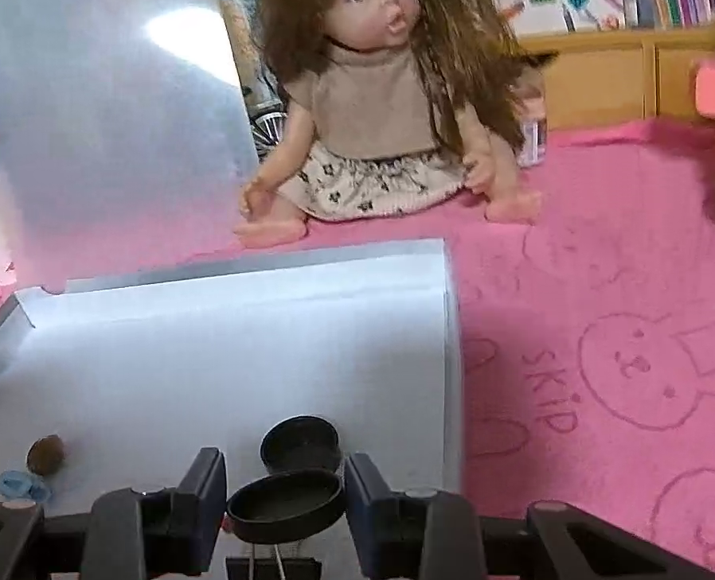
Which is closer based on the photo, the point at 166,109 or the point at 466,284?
the point at 466,284

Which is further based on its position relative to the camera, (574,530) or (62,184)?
(62,184)

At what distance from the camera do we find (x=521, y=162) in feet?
1.454

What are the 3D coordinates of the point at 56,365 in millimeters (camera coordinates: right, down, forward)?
(-189, 47, 339)

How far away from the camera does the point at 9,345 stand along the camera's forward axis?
0.357 m

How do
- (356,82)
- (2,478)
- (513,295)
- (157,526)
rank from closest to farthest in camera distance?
(157,526)
(2,478)
(513,295)
(356,82)

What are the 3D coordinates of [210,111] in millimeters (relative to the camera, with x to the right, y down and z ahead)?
(-110, -138, 432)

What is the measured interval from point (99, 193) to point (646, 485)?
1.399ft

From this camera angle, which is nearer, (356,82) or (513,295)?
(513,295)

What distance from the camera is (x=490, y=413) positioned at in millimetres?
262

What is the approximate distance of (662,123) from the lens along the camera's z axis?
1.495ft

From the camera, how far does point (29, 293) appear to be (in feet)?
1.223

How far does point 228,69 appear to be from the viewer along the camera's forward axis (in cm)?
42.6

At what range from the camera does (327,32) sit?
36.6cm

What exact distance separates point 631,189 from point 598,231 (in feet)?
0.221

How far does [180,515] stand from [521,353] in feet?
0.742

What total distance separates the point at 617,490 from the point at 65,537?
207mm

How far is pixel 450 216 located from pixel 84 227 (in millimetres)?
287

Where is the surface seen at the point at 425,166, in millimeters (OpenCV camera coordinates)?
(50, -89, 424)

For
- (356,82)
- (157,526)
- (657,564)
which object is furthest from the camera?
(356,82)

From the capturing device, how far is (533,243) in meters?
0.365

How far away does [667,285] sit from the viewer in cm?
30.9

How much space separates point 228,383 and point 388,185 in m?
0.207
